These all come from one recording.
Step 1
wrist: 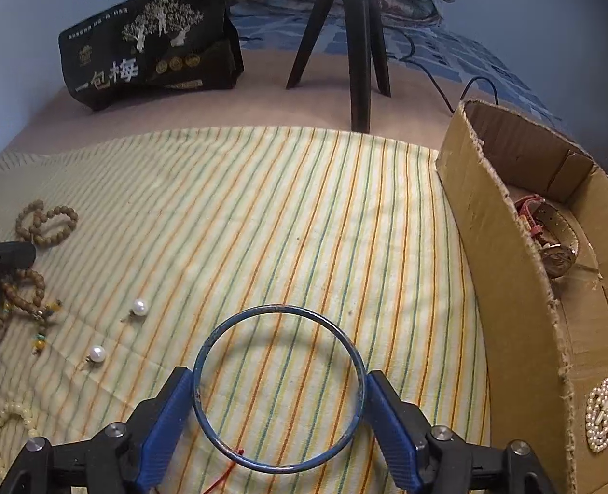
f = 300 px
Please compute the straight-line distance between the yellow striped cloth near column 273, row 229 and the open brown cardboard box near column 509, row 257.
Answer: That's roughly 120 millimeters.
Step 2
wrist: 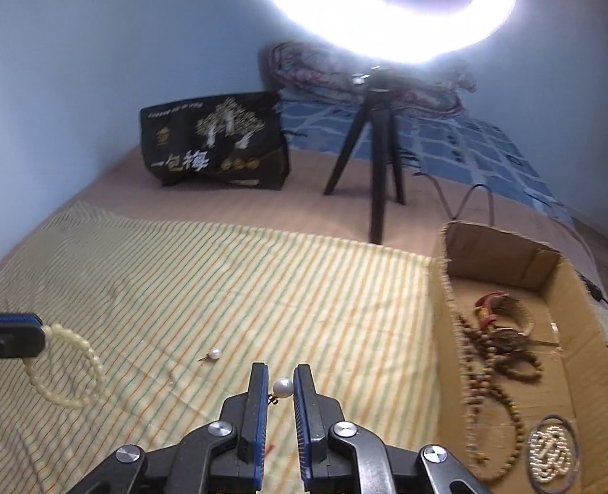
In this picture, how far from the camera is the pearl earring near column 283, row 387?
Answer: 109 millimeters or so.
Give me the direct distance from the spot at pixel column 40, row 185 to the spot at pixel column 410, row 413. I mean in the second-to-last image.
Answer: Roughly 339 millimeters in a straight line.
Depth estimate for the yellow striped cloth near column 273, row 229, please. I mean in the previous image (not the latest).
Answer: I'd estimate 164 millimeters.
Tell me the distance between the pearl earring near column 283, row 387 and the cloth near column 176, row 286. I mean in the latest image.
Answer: Best guess: 199 millimeters.
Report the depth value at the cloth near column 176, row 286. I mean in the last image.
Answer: About 268 millimeters from the camera.
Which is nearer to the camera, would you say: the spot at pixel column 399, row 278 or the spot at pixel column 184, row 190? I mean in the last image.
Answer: It looks like the spot at pixel column 399, row 278 is nearer.
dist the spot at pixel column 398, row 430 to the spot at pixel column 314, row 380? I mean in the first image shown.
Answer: About 50 millimeters apart.
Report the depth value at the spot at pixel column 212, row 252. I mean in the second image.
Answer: Roughly 311 millimeters from the viewpoint.
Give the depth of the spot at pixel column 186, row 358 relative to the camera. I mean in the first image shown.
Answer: 118 millimeters, roughly.
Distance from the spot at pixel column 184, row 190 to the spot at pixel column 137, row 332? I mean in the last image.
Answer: Close to 272 millimeters.
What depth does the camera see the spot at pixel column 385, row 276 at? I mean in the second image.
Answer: 282 millimeters or so.
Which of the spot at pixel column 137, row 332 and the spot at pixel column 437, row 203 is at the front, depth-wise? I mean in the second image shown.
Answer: The spot at pixel column 137, row 332 is closer.
